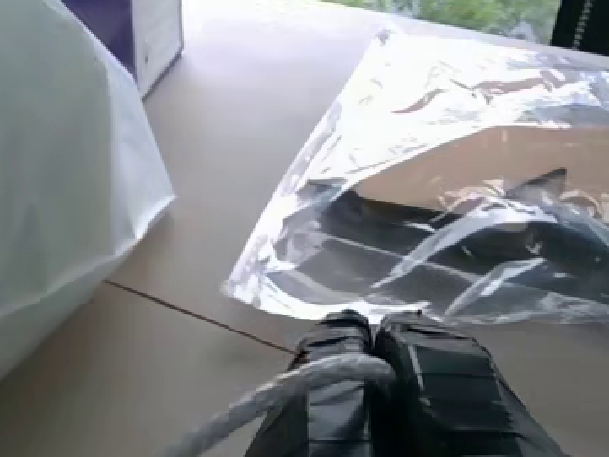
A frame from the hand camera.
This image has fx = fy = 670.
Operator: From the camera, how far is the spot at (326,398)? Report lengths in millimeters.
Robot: Approximately 70 millimeters
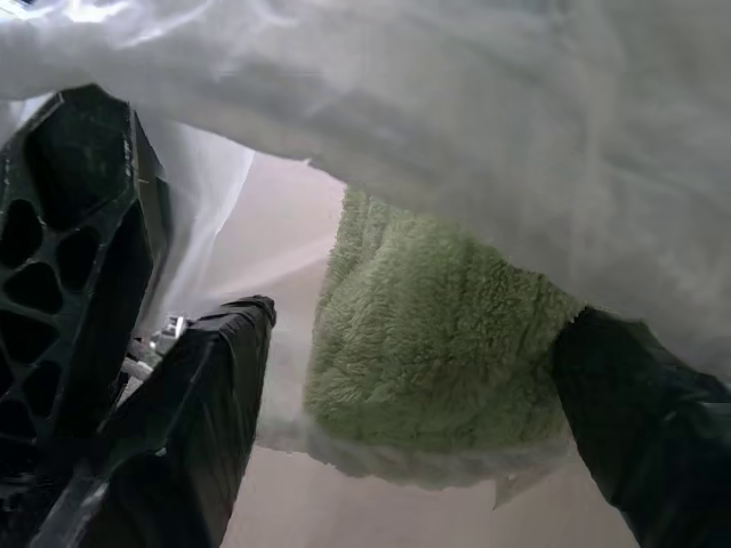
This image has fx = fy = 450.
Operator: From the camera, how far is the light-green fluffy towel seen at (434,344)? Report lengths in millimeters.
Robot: Approximately 83 millimeters
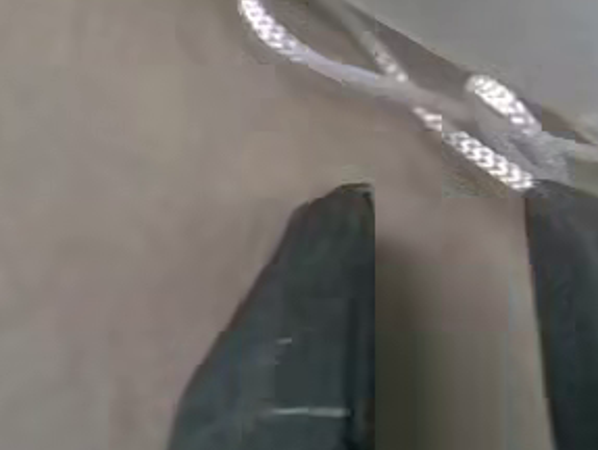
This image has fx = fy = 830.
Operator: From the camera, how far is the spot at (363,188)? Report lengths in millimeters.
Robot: Approximately 93 millimeters
